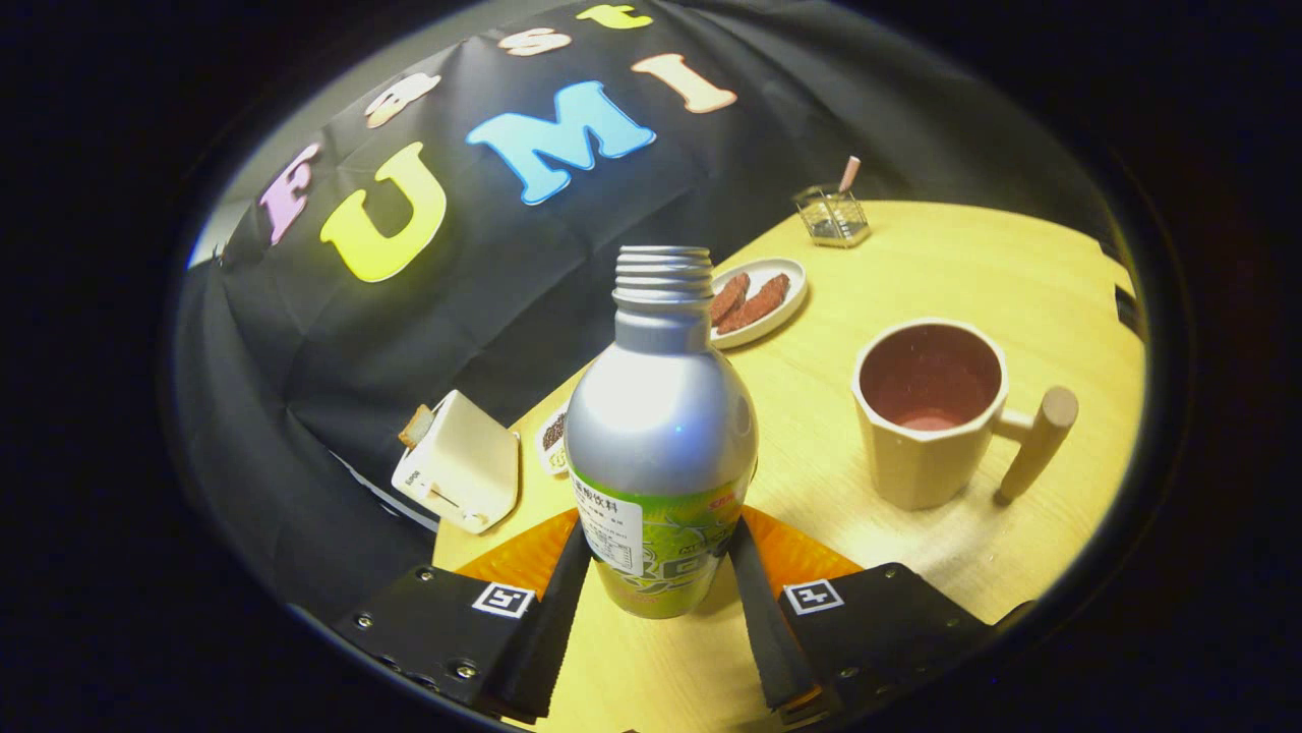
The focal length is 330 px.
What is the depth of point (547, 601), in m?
0.073
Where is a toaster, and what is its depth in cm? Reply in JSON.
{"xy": [463, 463], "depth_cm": 33.7}
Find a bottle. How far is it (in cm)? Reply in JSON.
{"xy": [659, 438], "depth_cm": 8.2}
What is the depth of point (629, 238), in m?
0.615
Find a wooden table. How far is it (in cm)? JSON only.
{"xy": [915, 550], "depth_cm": 13.6}
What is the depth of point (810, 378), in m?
0.299
